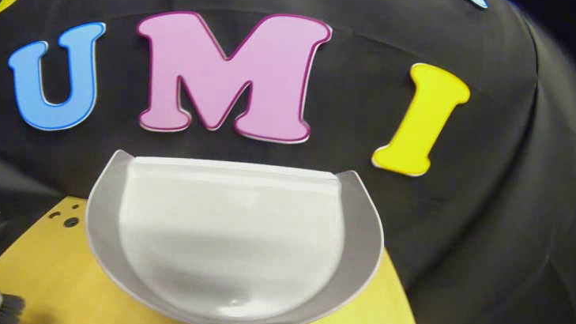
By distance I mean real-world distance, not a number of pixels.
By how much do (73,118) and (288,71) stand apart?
364mm

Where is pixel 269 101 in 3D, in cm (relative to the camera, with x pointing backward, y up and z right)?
(-34.7, 9.7, -2.3)

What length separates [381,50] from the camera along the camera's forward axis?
0.32 metres

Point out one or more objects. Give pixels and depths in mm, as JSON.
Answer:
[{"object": "dustpan", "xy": [233, 241], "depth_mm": 167}]

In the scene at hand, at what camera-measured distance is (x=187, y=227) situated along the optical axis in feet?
0.55

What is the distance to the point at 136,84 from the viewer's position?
12.36 inches

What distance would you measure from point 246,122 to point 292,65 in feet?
0.38

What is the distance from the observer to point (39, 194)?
1.299ft

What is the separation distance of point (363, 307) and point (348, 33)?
1.880ft

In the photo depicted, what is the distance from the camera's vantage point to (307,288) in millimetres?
150

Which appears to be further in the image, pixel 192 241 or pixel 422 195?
pixel 422 195

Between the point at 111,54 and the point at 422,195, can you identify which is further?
the point at 422,195

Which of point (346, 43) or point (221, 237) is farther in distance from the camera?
point (346, 43)

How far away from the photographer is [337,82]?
339mm

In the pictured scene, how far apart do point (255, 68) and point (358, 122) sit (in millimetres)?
170

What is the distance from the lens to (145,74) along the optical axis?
30.7 centimetres

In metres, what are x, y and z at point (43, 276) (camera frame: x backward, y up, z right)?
(-0.312, -0.258, -0.551)

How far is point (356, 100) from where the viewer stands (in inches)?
13.96
